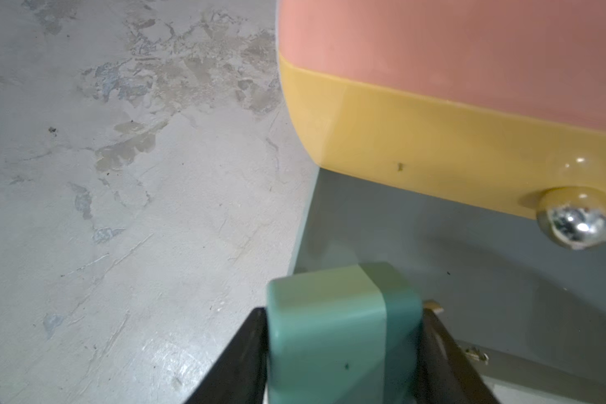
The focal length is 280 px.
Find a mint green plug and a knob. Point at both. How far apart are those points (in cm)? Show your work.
Mint green plug: pixel (338, 335), depth ≈ 8.0 cm
Knob: pixel (575, 219), depth ≈ 9.8 cm
Offset across the image ≈ 8.8 cm
Depth offset = 9.8 - 8.0 = 1.8 cm
Distance = sqrt(offset across the image^2 + depth offset^2) = sqrt(8.8^2 + 1.8^2) = 9.0 cm
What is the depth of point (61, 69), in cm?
30.3
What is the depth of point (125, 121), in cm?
28.2
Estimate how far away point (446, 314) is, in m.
0.208
